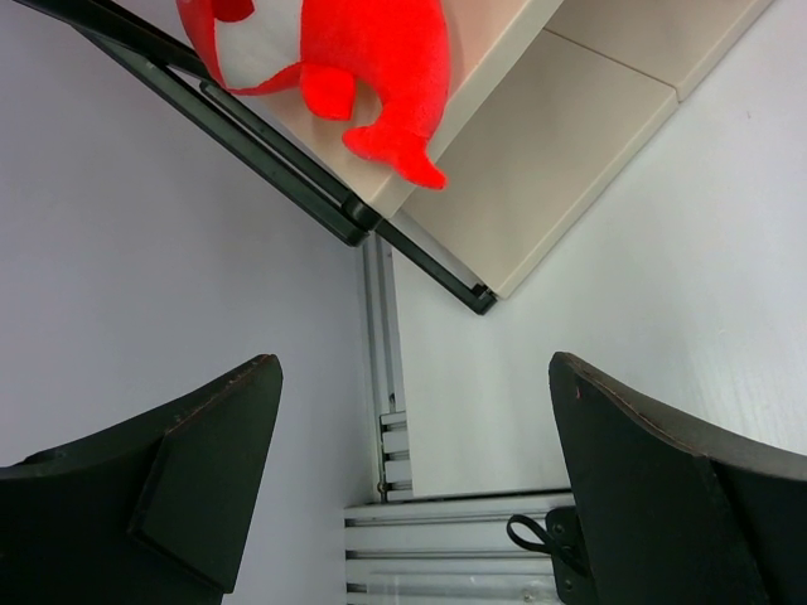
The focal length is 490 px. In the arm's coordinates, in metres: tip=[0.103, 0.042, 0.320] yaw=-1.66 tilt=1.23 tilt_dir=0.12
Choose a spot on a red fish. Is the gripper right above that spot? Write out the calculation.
Red fish: at (261, 47)
Where the gripper would land: (607, 424)
Error right in the picture: about -0.104 m
Error up in the picture: about 0.188 m
Picture right, in the arm's axes = (cos(yaw), sin(yaw)) = (cos(-1.66), sin(-1.66)) = (-0.089, -0.996)
Picture up, in the arm's axes = (-sin(yaw), cos(yaw)) = (0.996, -0.089)
Move = error right * picture right + error up * picture up = -0.104 * (-0.089, -0.996) + 0.188 * (0.996, -0.089) = (0.197, 0.087) m
Goal = tip + move = (0.103, 0.042) + (0.197, 0.087) = (0.300, 0.129) m
Length of the move = sqrt(0.197^2 + 0.087^2) = 0.215 m
Lined up (within 0.02 m)? 0.215 >= 0.02, so no
